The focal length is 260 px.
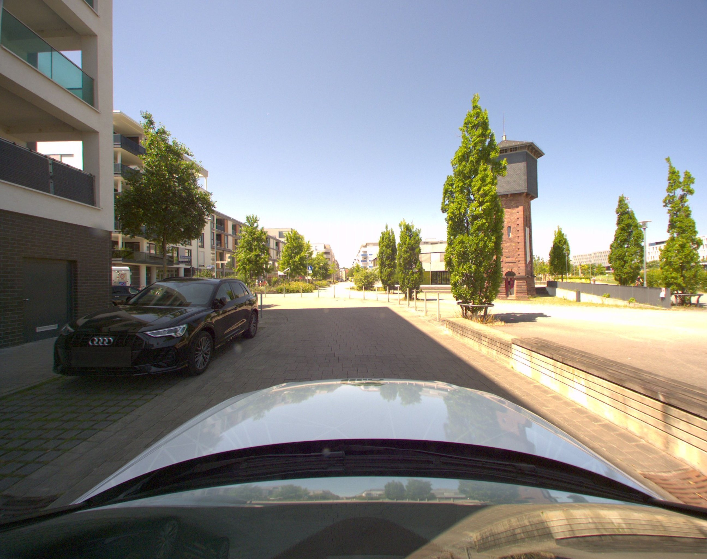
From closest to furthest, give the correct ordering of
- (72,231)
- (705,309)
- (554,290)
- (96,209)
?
1. (72,231)
2. (96,209)
3. (705,309)
4. (554,290)

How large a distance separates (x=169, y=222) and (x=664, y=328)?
64.4ft

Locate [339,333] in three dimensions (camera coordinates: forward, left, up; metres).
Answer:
(7.16, 0.50, -1.49)

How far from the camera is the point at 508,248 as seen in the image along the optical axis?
31.2 meters

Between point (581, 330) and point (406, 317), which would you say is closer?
point (581, 330)

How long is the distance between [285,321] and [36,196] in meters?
6.98

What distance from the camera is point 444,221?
31.1ft

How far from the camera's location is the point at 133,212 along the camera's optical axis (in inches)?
471

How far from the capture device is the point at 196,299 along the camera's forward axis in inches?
244

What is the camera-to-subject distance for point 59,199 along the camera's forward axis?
683 centimetres

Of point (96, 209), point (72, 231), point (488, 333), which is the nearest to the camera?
point (488, 333)

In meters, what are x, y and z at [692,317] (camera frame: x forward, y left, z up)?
(9.81, -12.37, -1.43)

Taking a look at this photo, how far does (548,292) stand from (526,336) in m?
39.6

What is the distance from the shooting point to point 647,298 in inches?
529

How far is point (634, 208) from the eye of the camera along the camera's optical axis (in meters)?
18.1

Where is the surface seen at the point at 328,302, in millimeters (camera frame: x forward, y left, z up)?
(17383, 1979, -1598)

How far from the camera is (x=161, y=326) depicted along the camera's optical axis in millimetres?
3859

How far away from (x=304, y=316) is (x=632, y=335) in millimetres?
10406

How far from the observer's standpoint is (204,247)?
40.7 meters

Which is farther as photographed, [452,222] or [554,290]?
[554,290]

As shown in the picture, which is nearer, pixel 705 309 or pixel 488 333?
pixel 488 333

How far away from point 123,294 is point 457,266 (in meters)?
8.80

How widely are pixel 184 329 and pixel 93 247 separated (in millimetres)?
6594
